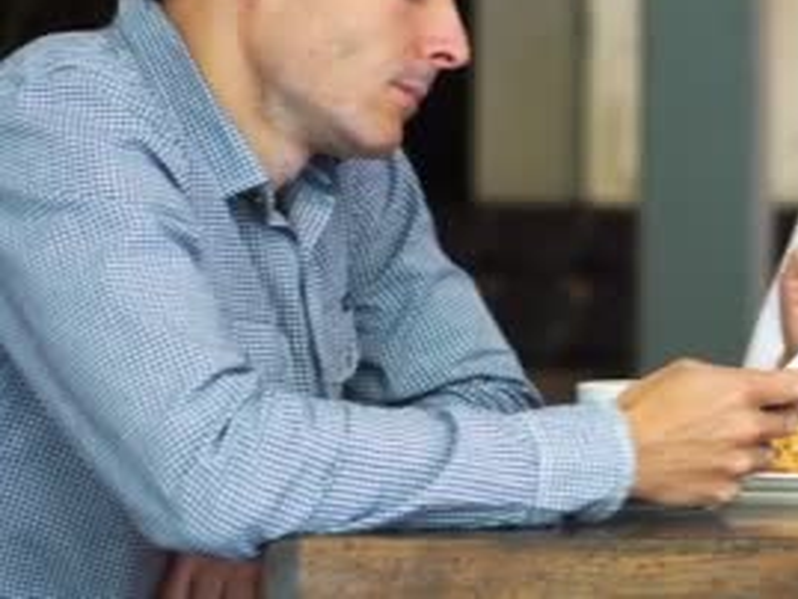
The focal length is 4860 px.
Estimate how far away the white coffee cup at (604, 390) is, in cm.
387.5
